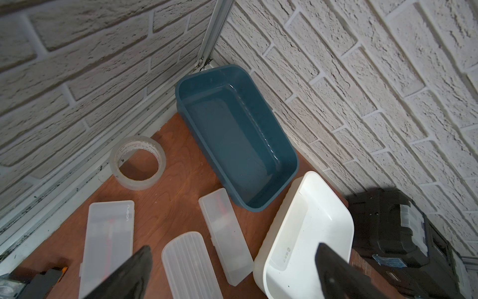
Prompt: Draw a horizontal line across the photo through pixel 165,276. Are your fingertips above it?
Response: Yes.

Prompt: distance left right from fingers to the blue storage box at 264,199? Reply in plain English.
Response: About 7.4cm to the right, I think.

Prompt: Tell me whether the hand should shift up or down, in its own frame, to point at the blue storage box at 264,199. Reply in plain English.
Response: Move the gripper down.

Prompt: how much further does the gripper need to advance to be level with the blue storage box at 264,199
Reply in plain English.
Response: I'd say 27.0cm.

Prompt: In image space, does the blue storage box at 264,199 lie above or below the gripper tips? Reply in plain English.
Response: In the photo, the blue storage box at 264,199 is above the gripper tips.

